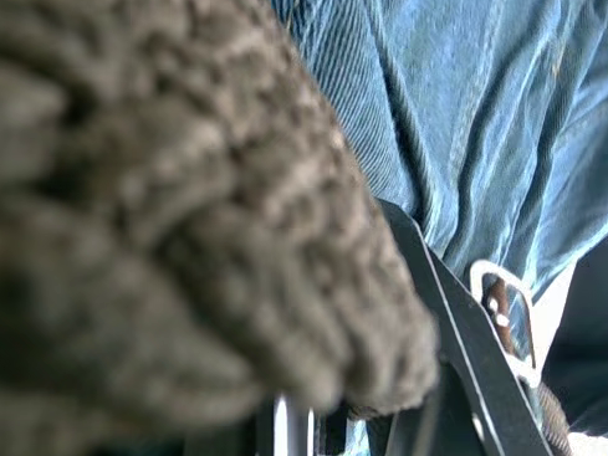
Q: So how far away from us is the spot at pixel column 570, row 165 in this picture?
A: about 30.5 centimetres
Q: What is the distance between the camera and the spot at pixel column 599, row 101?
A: about 29.5 centimetres
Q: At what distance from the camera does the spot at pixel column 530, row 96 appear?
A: about 22.2 centimetres
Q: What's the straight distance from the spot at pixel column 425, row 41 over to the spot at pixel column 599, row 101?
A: about 20.0 centimetres
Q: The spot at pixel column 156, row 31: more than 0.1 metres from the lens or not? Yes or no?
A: no
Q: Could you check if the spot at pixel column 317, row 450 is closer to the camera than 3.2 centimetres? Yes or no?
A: no
